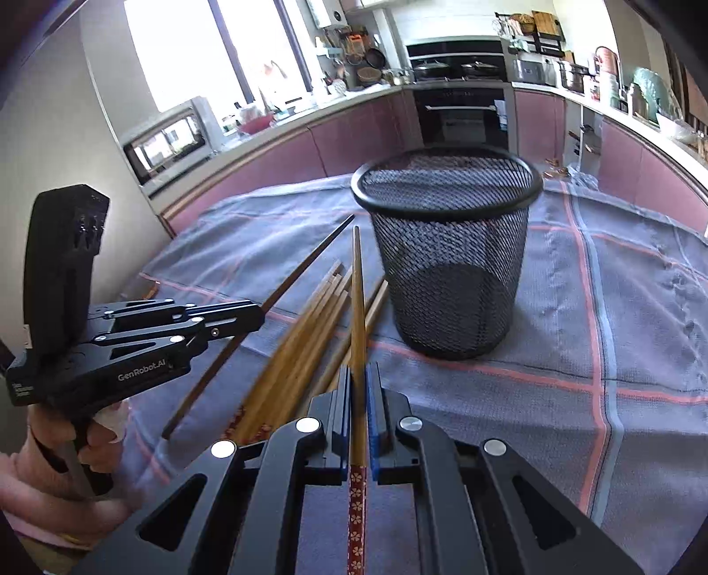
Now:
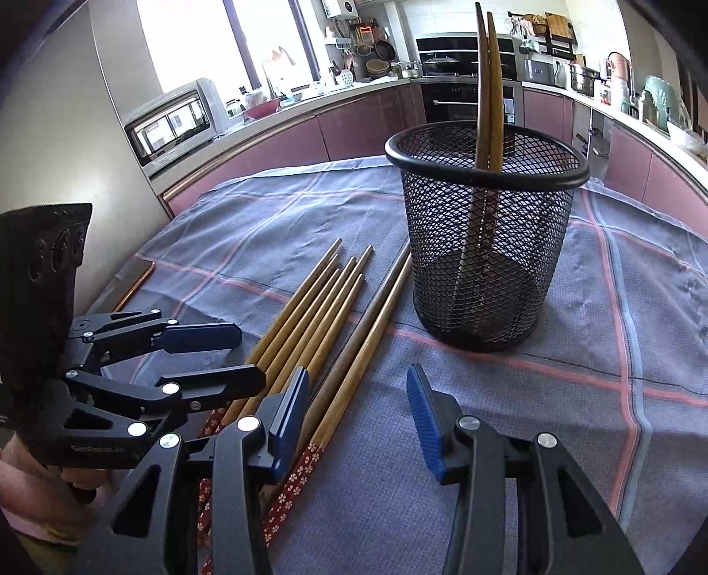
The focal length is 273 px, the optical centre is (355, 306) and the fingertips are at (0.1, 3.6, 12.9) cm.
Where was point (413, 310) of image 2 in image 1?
[392, 323]
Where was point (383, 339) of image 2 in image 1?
[365, 351]
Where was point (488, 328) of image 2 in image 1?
[458, 339]
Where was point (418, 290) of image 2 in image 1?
[394, 307]
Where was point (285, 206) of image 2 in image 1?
[279, 226]
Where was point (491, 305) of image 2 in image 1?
[459, 319]
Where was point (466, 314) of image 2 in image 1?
[437, 327]
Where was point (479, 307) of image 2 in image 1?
[448, 320]
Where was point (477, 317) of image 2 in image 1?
[447, 329]
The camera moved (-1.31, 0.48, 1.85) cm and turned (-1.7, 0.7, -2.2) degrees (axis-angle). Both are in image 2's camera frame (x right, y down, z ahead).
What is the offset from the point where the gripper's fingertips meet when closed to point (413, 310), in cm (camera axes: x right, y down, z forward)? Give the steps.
Match in image 1: (392, 323)
Lens distortion: small
Corrected for the turn = (392, 323) rotated by (1.7, -0.7, 2.2) degrees = (388, 316)
Shift in x = 388 - 413 = -25 px
Pixels from centre = 388 - 355 = 33 px
Depth = (focal length * move right - pixels from centre * move ahead) / shift = (273 * (-1.31) - 33 * 1.85) / (-25) = (-357.63 - 61.05) / (-25) = -418.68 / (-25) = 16.7 cm
Right of the camera = (x - centre x) * depth / focal length = (413 - 355) * 16.7 / 273 = 3.5 cm
Down from the camera = (y - centre y) * depth / focal length = (310 - 306) * 16.7 / 273 = 0.2 cm
From the fingertips = (right, down, depth) - fingertips = (3.5, 0.2, 16.7) - (0.1, 3.6, 12.9) = (3.4, -3.4, 3.8) cm
If I closed now, would that point be between the fingertips? no
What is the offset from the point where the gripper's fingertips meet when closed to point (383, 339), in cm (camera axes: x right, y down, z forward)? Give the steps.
Match in image 1: (365, 351)
Lens distortion: small
Corrected for the turn = (365, 351) rotated by (1.7, -0.7, 2.2) degrees = (360, 343)
Shift in x = 360 - 383 = -23 px
Pixels from centre = 360 - 355 = 5 px
Depth = (focal length * move right - pixels from centre * move ahead) / shift = (273 * (-1.31) - 5 * 1.85) / (-23) = (-357.63 - 9.25) / (-23) = -366.88 / (-23) = 16.0 cm
Right of the camera = (x - centre x) * depth / focal length = (383 - 355) * 16.0 / 273 = 1.6 cm
Down from the camera = (y - centre y) * depth / focal length = (339 - 306) * 16.0 / 273 = 1.9 cm
From the fingertips = (right, down, depth) - fingertips = (1.6, 1.9, 16.0) - (0.1, 3.6, 12.9) = (1.5, -1.7, 3.1) cm
If I closed now, would that point be between the fingertips? no
